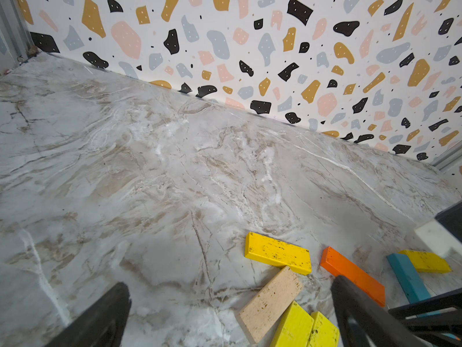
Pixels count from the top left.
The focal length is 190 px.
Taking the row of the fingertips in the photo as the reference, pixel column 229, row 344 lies below it.
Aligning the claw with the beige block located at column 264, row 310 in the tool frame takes 4.4 cm to the right and 12.4 cm down.
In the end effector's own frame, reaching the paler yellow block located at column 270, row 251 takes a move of 6.1 cm to the right, 10.4 cm down and 12.6 cm forward.
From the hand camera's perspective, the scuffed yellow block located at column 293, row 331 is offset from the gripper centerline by 14.2 cm down.
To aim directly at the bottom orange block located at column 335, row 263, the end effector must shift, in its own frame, down.
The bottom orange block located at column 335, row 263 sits 27.3 cm from the camera.
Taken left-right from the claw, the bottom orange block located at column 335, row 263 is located 15.7 cm to the right.
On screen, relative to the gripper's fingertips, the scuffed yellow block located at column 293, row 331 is lower.
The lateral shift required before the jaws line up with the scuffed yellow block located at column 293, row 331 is 7.5 cm to the right.
